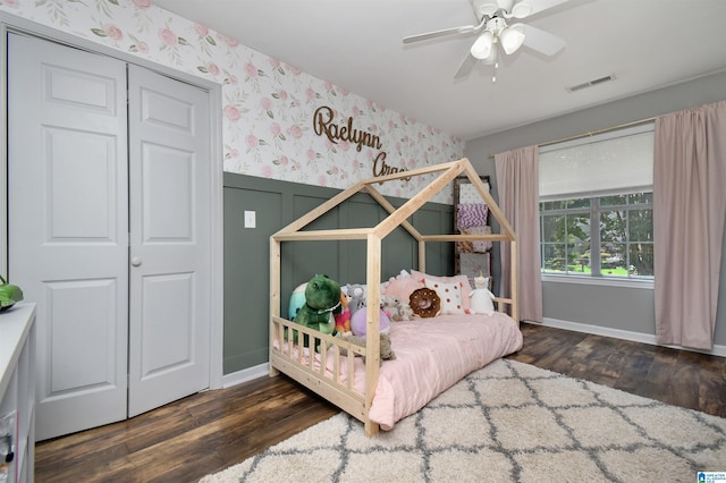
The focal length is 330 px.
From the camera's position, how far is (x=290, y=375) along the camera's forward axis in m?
2.14

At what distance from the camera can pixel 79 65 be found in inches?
66.7

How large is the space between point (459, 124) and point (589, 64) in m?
1.43

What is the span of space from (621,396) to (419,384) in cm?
131

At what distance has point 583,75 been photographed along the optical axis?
2.70m

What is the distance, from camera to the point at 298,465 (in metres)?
1.40

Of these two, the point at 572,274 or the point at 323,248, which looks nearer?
the point at 323,248

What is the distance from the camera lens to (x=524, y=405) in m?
1.91

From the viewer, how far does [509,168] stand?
12.8 ft

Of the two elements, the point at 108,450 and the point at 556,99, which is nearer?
the point at 108,450

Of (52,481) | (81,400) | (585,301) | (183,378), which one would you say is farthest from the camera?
(585,301)

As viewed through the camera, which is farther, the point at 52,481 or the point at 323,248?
the point at 323,248

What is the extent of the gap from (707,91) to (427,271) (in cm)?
290

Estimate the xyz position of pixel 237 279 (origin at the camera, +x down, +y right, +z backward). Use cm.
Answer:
(26, -87, -226)

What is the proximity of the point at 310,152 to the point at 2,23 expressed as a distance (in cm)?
172

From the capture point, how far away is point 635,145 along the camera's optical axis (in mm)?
3135

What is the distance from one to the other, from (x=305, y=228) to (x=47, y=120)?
160 cm

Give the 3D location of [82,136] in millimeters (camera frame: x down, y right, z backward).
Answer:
(-545, -1458, -1690)

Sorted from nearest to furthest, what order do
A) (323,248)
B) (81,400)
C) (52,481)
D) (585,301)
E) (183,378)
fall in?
(52,481) → (81,400) → (183,378) → (323,248) → (585,301)

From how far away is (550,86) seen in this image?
9.54ft

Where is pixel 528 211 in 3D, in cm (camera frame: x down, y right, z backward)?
(-34, 187, -370)

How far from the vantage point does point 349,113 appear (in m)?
2.99

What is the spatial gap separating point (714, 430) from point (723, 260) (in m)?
1.81
